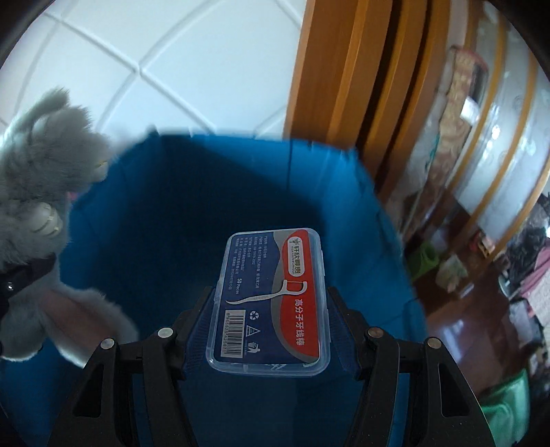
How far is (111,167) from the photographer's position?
231mm

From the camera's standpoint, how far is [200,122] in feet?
1.76

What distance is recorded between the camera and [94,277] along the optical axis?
213mm

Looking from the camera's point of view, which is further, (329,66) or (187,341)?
(329,66)

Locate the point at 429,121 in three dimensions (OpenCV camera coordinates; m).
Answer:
(0.594, -0.423, 0.546)

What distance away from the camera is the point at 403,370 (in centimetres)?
6.1

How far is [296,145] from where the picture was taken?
14.11 inches

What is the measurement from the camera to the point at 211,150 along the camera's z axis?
37.1 cm

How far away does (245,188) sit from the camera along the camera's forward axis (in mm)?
424

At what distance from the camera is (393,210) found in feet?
2.73

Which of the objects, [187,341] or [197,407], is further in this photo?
[197,407]

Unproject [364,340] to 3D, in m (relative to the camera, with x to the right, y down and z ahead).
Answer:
(0.037, 0.042, 0.072)

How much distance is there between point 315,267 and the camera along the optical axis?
114 mm

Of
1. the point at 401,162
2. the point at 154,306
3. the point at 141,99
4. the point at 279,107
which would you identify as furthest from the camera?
the point at 401,162

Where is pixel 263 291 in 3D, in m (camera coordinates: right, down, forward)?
(-0.004, 0.030, 0.110)

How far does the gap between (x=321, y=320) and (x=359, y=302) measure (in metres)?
0.16

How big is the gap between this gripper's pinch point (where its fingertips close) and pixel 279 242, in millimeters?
32

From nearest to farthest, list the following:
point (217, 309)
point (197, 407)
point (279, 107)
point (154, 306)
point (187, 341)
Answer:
1. point (187, 341)
2. point (217, 309)
3. point (197, 407)
4. point (154, 306)
5. point (279, 107)

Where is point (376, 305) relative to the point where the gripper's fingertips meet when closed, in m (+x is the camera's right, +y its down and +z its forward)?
(0.107, 0.036, 0.062)

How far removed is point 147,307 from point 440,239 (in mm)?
1411

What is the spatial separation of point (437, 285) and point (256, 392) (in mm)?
1098

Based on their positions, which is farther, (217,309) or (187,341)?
(217,309)

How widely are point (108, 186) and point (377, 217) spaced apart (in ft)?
1.18

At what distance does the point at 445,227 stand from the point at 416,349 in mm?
1403

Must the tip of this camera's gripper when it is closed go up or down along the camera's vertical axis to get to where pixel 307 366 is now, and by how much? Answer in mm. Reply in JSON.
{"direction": "down", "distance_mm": 22}

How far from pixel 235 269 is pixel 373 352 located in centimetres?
8.7

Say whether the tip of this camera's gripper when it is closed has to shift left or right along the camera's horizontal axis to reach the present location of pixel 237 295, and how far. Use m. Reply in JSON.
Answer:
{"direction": "left", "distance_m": 0.019}
